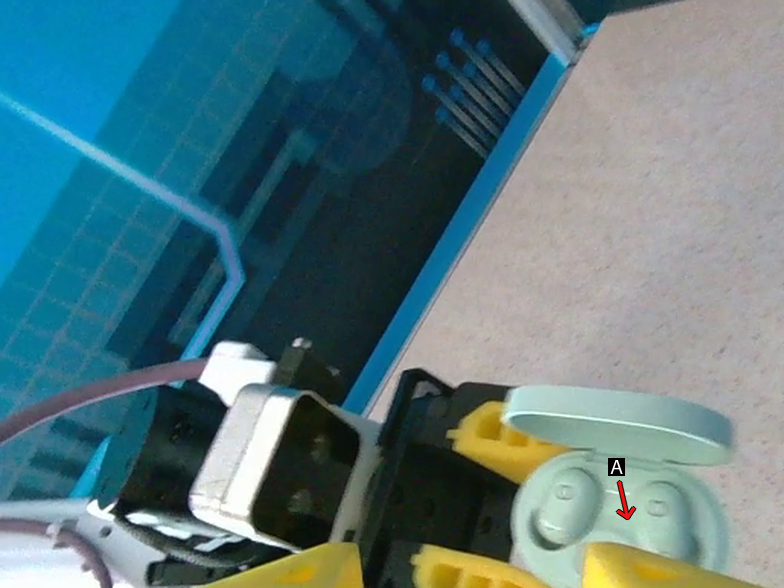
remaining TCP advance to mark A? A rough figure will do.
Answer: ~0.06 m
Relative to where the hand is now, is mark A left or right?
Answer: Right
